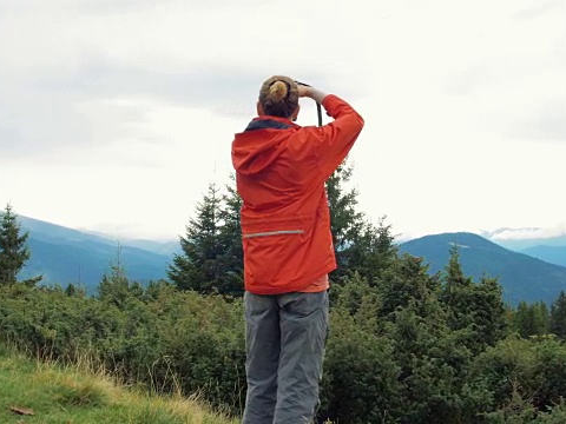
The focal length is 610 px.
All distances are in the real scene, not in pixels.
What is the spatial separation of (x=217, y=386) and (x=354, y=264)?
94.7ft

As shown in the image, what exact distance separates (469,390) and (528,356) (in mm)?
1397

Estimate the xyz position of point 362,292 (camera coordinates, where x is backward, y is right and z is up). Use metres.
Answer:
(-12.49, 1.61, -1.64)

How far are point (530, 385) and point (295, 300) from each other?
7.23 metres

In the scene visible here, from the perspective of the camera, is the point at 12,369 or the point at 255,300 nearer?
the point at 255,300

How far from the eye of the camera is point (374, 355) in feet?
24.9

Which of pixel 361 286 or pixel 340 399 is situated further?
pixel 361 286

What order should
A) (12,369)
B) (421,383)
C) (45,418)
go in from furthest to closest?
(421,383) > (12,369) > (45,418)

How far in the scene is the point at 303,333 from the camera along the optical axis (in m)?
3.41

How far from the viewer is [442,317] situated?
38.5ft

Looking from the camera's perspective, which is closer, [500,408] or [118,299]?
[500,408]

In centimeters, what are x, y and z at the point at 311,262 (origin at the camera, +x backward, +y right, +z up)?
(-341, 16, -28)

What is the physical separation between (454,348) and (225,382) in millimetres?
4288

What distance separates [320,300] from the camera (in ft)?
11.3

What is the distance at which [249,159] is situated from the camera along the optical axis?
11.5ft

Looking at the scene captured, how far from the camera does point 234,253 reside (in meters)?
36.7

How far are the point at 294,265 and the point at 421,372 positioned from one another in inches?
233

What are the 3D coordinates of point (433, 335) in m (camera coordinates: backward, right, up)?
(-9.97, 2.42, -1.99)

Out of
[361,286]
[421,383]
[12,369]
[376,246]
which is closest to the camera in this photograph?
[12,369]

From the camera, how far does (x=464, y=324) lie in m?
13.0

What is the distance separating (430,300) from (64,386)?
7936mm

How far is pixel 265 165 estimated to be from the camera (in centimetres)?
345

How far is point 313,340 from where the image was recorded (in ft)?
11.3
